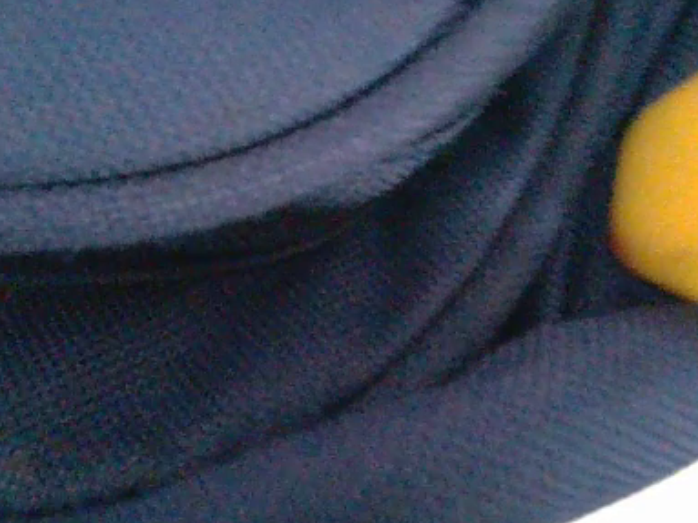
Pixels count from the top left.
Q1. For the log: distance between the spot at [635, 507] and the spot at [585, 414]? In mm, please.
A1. roughly 172 mm

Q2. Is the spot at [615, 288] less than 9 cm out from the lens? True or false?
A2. true

